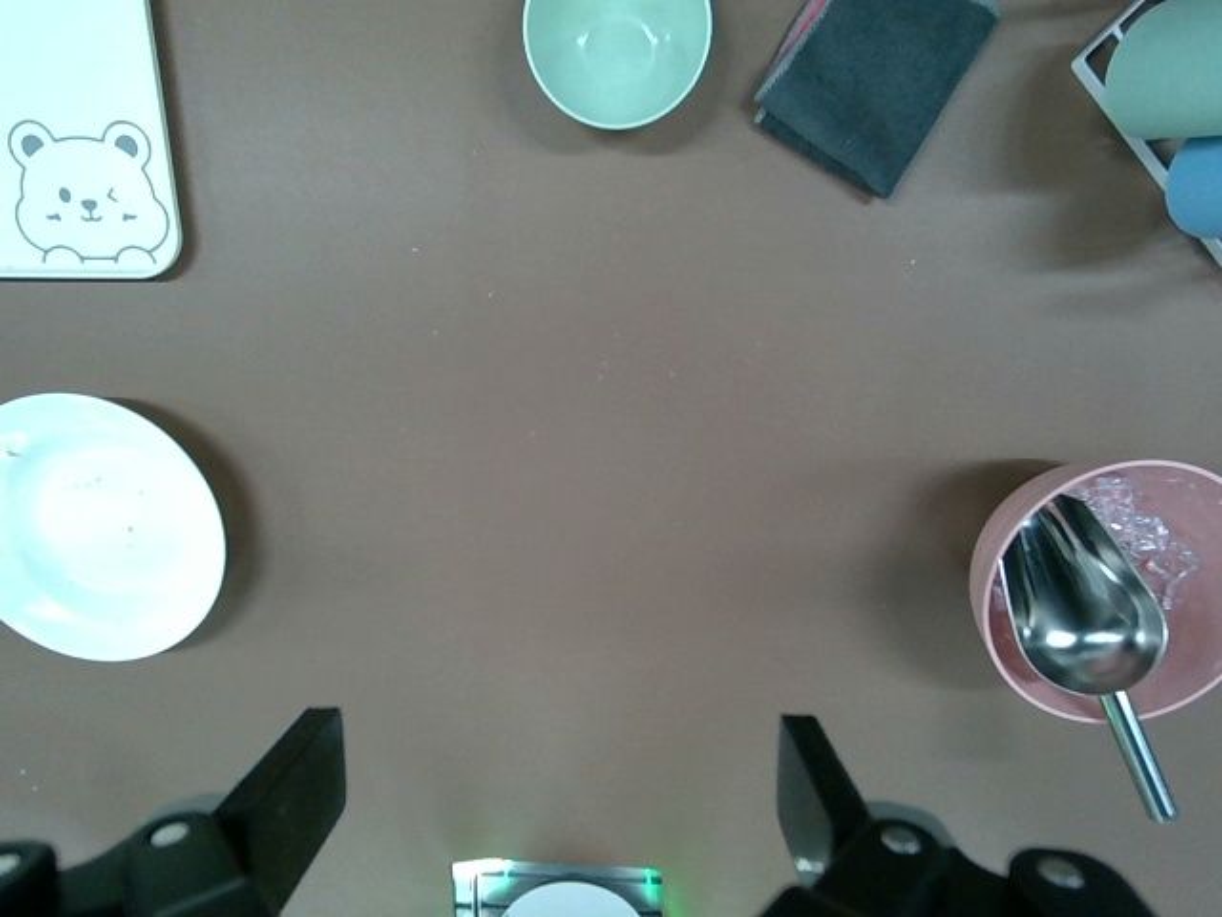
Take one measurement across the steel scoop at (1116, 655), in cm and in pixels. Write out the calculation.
Real span ≈ 8.0 cm
Edge pixels: (1072, 690), (1164, 619)
Apparent span = √((1164 − 1072)² + (690 − 619)²) = 116 px
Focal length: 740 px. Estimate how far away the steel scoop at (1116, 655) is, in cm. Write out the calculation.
Distance = focal length × real span ÷ apparent span = 740 × 8.0 ÷ 116 = 51.0 cm
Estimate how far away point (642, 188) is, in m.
0.539
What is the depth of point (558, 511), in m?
0.602
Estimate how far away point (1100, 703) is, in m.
0.532
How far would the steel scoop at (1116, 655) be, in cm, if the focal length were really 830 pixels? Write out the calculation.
Distance = focal length × real span ÷ apparent span = 830 × 8.0 ÷ 116 = 57.2 cm
